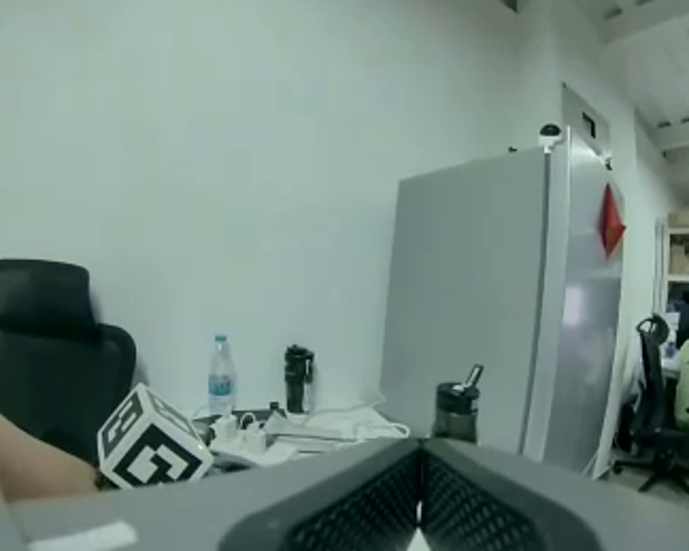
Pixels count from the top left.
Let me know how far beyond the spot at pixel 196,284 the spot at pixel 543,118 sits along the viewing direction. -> 237 millimeters.
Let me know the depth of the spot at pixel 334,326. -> 1024 millimeters.
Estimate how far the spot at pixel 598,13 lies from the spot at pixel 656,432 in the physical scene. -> 2503 millimeters.
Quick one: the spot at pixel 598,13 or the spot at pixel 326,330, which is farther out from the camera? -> The spot at pixel 598,13.
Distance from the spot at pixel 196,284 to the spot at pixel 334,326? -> 424 millimeters.
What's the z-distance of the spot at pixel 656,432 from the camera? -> 1075 millimeters.
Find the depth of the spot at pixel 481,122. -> 1203 millimeters.
